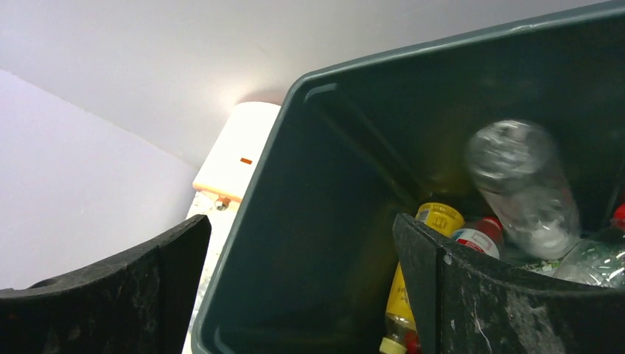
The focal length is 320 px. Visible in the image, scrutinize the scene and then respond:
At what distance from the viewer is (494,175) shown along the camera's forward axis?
304mm

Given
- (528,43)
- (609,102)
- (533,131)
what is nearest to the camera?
(528,43)

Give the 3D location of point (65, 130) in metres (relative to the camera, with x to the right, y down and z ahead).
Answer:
(-0.633, -0.124, 0.800)

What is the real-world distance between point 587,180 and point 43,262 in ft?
3.41

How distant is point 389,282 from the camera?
1.498ft

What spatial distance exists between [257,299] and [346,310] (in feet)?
0.46

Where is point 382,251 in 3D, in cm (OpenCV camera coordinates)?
(9.3, 10.1, 44.3)

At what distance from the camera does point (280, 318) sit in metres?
0.31

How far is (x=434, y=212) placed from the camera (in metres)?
0.45

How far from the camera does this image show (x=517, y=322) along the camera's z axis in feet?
0.20

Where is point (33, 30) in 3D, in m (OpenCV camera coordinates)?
(-0.480, -0.254, 0.540)

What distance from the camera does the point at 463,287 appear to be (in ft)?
0.27

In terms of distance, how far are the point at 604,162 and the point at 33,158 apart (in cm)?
104.1

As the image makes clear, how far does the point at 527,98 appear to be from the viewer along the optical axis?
24.4 centimetres

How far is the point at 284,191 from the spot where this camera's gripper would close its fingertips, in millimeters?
162

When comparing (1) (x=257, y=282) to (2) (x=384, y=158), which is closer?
(1) (x=257, y=282)

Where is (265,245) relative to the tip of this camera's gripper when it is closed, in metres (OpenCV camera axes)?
(-0.039, 0.043, 0.146)

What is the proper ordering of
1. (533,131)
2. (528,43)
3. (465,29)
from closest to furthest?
1. (528,43)
2. (533,131)
3. (465,29)

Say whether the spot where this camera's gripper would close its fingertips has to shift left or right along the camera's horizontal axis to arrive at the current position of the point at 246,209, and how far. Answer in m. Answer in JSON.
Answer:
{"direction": "left", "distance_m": 0.053}

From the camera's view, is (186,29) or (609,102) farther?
(186,29)

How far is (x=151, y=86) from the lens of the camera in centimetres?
62.5

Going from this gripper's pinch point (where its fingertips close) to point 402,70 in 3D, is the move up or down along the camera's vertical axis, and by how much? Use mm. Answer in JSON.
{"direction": "up", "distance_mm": 107}

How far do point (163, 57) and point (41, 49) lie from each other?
0.28 m

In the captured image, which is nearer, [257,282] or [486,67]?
[486,67]

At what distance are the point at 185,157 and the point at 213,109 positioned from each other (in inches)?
15.86

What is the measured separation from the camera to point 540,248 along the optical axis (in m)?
0.35

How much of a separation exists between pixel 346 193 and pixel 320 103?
0.11 metres
